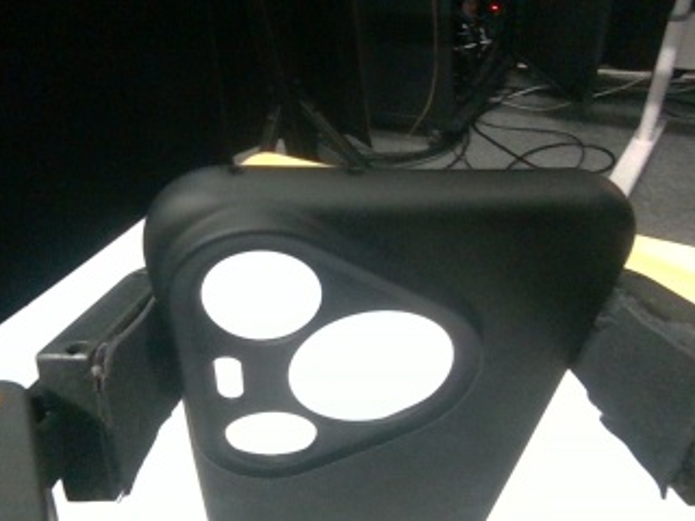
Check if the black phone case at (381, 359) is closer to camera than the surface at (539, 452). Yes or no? Yes.
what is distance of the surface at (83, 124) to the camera 1.017 meters.
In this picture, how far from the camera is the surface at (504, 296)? 0.078 meters.
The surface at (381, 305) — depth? 0.074 meters.
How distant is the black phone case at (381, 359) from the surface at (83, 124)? 1.152 meters.
